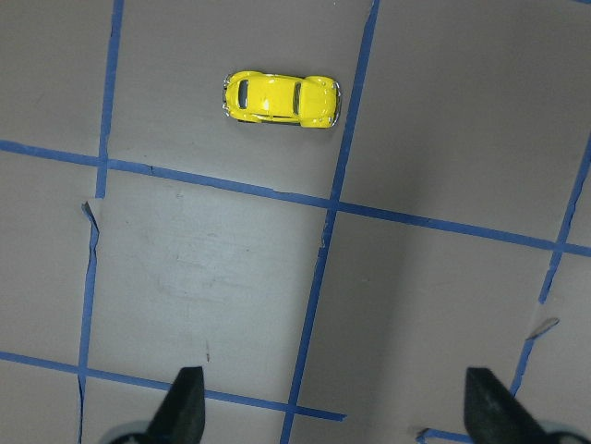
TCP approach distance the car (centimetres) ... 25
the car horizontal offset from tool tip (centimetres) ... 5 left
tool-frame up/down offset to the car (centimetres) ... 15 up
